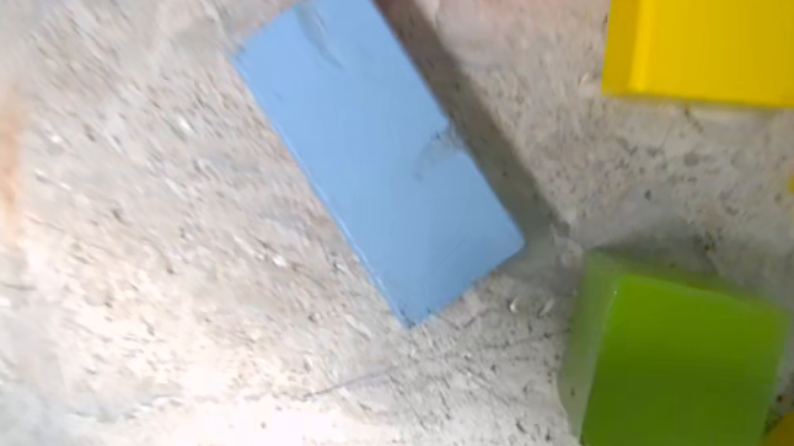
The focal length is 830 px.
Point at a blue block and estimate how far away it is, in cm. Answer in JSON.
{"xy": [331, 76], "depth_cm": 15.5}
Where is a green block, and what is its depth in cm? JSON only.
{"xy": [675, 353], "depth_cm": 14.1}
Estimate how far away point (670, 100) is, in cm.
14.7
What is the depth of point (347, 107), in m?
0.155
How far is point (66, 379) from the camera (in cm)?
17.8
